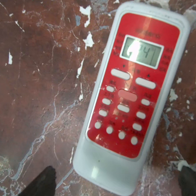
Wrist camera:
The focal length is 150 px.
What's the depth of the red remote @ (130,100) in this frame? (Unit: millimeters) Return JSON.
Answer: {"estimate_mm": 111}
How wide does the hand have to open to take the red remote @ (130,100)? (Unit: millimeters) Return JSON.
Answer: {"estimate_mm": 52}
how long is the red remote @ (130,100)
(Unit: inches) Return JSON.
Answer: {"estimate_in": 5}
